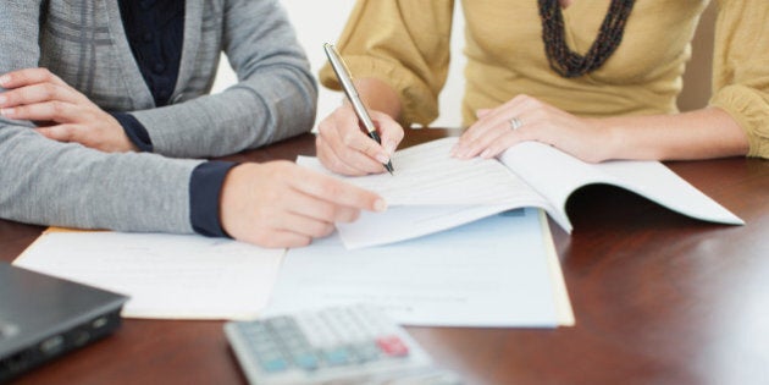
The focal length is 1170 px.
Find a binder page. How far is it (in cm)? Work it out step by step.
Location: (438, 275)
Edges: (277, 282), (560, 275)
Span in the image = sqrt((560 - 277)**2 + (282 - 275)**2) = 283 px
True span ~ 22.2 cm
Depth = focal length * true span / span in the image = 1170 * 22.2 / 283 = 91.8 cm
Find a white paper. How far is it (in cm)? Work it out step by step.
Location: (502, 190)
Edges: (300, 164), (740, 219)
Span in the image = sqrt((740 - 300)**2 + (219 - 164)**2) = 443 px
True span ~ 39.9 cm
Depth = focal length * true span / span in the image = 1170 * 39.9 / 443 = 105.4 cm
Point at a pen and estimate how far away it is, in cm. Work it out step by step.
Location: (353, 95)
Edges: (326, 43), (392, 172)
Span in the image = sqrt((392 - 326)**2 + (172 - 43)**2) = 145 px
True span ~ 14.5 cm
Depth = focal length * true span / span in the image = 1170 * 14.5 / 145 = 117.0 cm
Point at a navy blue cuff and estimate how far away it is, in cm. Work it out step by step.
Location: (208, 197)
Edges: (204, 235), (213, 160)
Span in the image = sqrt((213 - 204)**2 + (235 - 160)**2) = 76 px
True span ~ 6.3 cm
Depth = focal length * true span / span in the image = 1170 * 6.3 / 76 = 97.0 cm
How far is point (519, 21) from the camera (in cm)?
147.4
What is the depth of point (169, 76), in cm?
134.7
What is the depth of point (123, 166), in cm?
100.2
